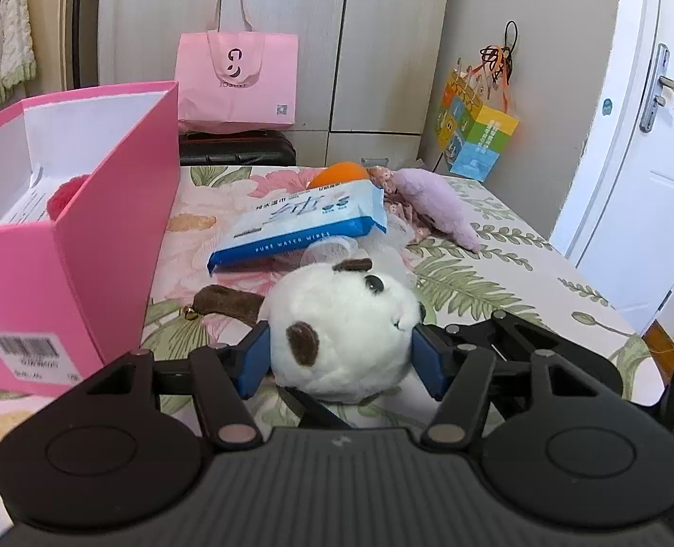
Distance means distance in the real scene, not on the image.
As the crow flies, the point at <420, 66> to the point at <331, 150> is 0.406 meters.
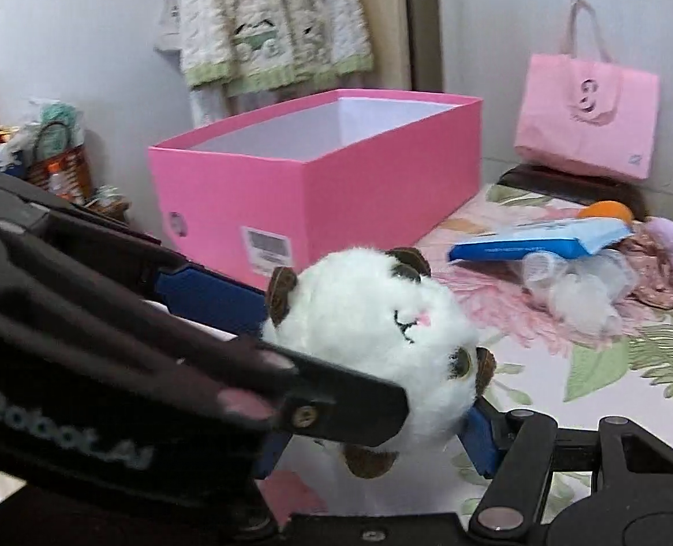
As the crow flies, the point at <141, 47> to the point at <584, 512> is 1.711 meters.
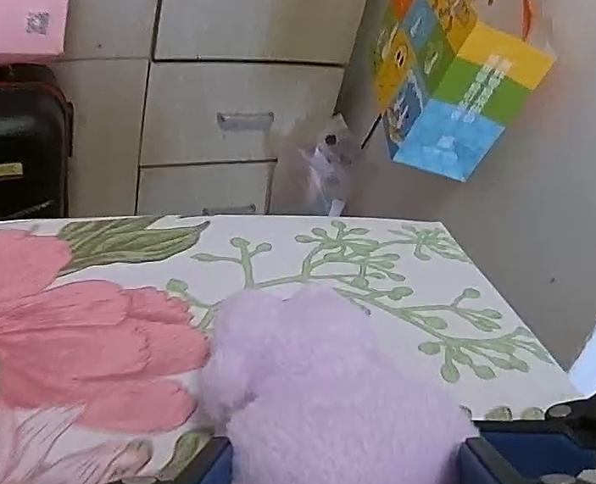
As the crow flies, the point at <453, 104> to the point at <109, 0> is 0.506 meters.
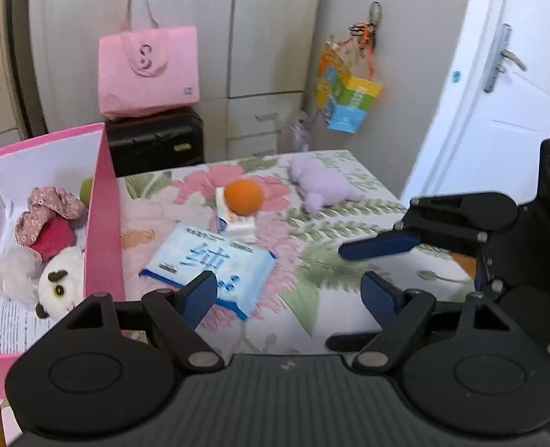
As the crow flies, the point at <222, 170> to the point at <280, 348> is 0.282 meters.
